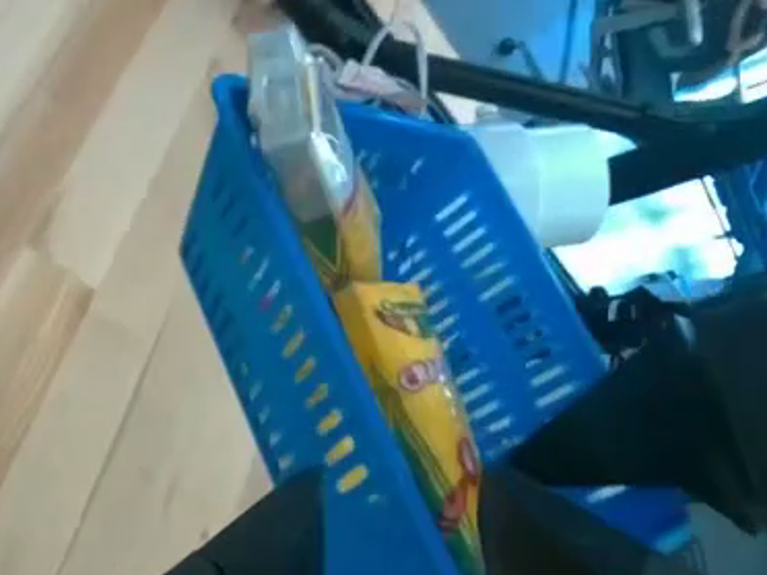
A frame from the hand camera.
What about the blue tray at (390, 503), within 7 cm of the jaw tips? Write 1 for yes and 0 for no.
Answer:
1
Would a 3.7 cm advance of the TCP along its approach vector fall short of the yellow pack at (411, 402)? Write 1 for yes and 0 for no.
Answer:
1
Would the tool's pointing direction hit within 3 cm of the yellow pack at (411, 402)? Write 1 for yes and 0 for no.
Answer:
1
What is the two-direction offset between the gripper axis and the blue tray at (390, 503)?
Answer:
left 0.1 cm / down 2.1 cm
